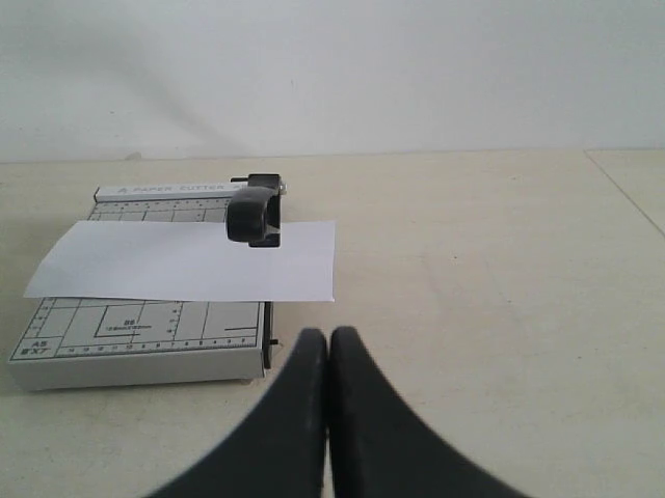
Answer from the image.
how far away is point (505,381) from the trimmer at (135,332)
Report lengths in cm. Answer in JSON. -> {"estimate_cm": 27.8}
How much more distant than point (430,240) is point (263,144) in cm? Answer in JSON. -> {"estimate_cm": 14.2}
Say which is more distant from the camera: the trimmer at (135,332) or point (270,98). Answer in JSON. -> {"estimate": "point (270,98)"}
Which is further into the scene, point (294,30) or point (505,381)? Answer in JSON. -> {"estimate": "point (294,30)"}
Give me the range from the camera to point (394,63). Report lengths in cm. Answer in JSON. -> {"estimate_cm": 60.3}
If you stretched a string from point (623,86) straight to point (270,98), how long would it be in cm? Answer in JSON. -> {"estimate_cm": 42.9}
